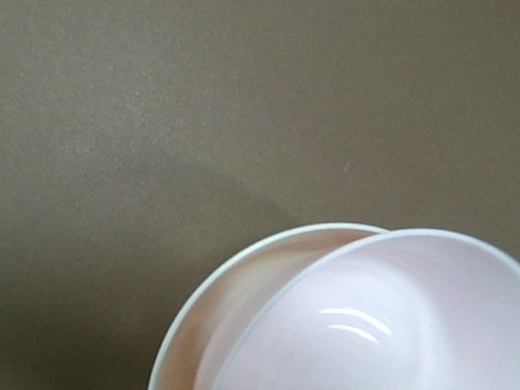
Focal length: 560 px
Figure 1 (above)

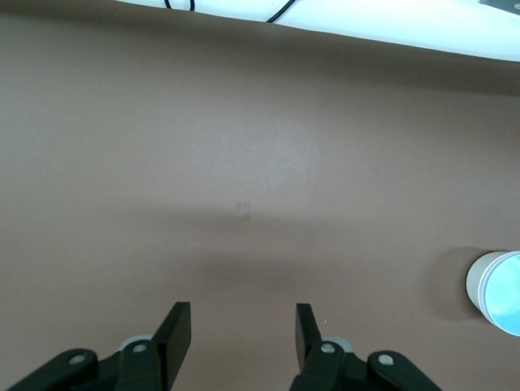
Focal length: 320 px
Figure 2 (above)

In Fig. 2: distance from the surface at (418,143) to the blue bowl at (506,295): 26.1 centimetres
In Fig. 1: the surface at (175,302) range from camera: 20.6 centimetres
